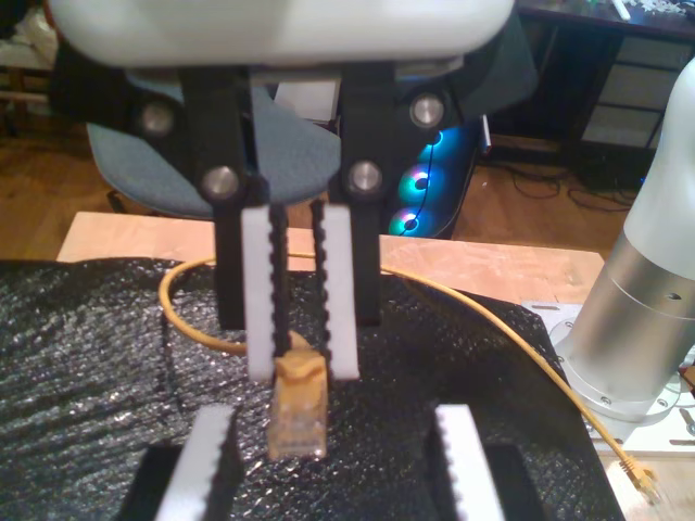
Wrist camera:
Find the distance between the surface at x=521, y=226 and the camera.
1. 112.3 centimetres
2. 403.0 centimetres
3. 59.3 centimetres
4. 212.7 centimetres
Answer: 4
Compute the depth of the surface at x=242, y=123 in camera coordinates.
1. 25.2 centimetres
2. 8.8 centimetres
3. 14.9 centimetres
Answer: 3
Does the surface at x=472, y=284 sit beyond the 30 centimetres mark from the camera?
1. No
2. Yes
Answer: 2
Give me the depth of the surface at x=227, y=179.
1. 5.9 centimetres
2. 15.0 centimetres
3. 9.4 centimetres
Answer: 2
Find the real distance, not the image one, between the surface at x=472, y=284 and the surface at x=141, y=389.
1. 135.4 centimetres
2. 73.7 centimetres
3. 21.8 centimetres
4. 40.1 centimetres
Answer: 4
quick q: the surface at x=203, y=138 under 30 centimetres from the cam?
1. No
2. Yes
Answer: 2
